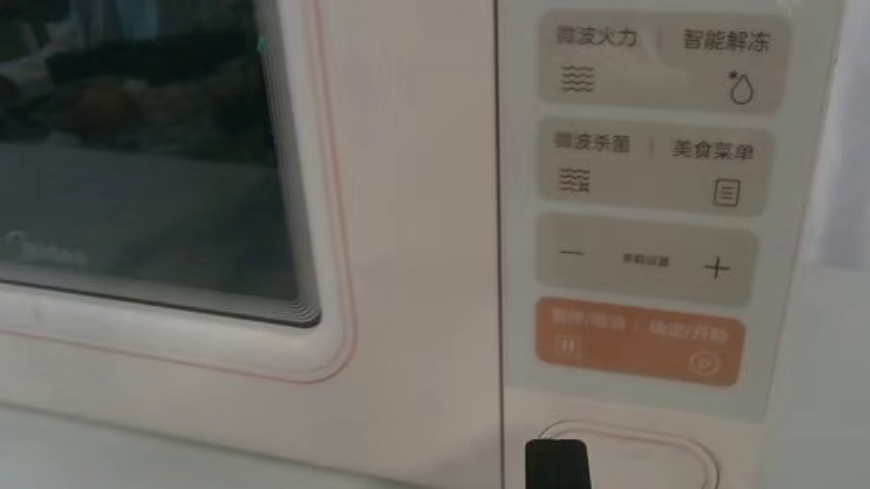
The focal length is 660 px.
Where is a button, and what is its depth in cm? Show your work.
Pixel: (592, 252)
Opposite edges: (539, 247), (753, 270)
Size in the image = √((753 - 539)² + (270 - 247)²) = 215 px
Real size ≈ 5.7 cm
Distance from the camera = focal length × real size / size in the image = 660 × 5.7 / 215 = 17.5 cm
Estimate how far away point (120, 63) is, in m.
0.20
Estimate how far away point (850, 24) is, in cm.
42.5
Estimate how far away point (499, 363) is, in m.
0.20
